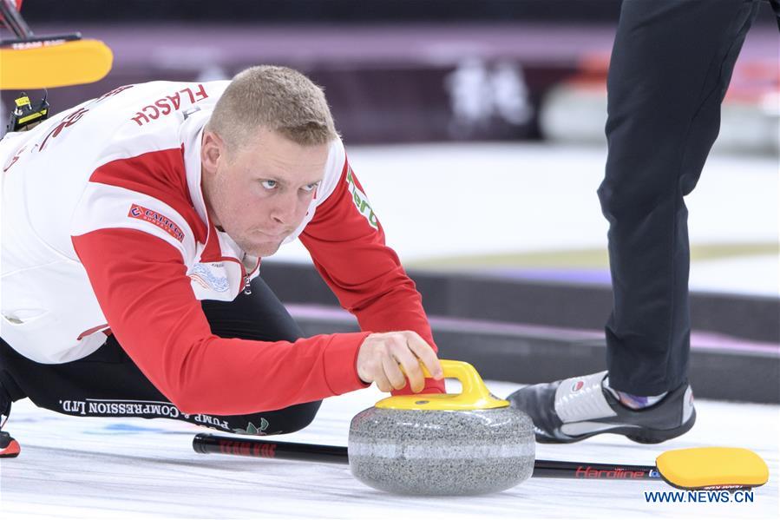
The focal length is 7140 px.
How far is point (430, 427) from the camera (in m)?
10.935
